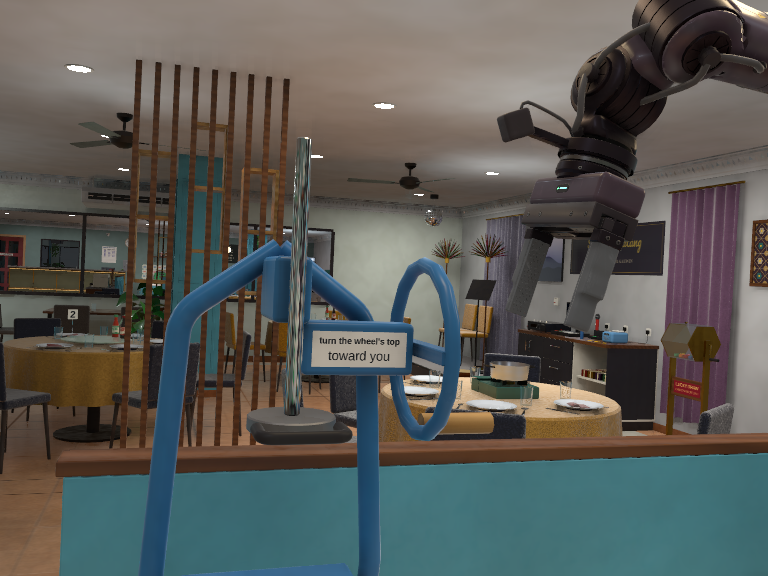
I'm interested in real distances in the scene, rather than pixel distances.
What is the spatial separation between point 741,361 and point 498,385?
124.62 inches

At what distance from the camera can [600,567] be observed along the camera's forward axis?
121.7cm

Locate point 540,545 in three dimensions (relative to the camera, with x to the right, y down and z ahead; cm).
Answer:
(26.1, 42.9, 118.2)

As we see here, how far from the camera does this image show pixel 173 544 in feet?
3.307

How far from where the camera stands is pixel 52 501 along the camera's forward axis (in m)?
4.148

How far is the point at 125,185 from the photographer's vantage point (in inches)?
405.22

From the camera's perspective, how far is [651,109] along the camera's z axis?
629 mm

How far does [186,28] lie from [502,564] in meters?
3.252

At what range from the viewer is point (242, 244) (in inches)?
173.25

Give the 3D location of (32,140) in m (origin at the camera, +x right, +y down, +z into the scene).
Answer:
(-3.568, -1.497, 7.196)

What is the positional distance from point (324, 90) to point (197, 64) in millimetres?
855

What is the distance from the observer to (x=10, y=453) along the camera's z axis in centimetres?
513.2

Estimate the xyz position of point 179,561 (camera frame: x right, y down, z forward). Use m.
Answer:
(-0.292, 0.390, 1.011)

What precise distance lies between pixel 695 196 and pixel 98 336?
18.107ft

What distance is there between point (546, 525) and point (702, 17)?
0.873 meters

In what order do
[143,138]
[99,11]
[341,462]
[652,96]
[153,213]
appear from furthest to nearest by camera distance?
[143,138] > [153,213] > [99,11] > [341,462] > [652,96]

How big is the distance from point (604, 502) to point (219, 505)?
2.123ft

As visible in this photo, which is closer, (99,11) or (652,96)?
(652,96)

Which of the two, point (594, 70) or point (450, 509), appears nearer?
point (594, 70)

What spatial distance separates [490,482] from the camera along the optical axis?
45.33 inches

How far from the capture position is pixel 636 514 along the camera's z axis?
1.236 metres

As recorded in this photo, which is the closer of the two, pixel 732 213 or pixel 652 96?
pixel 652 96

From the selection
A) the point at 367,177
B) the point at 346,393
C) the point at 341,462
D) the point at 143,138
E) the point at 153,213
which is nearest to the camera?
the point at 341,462
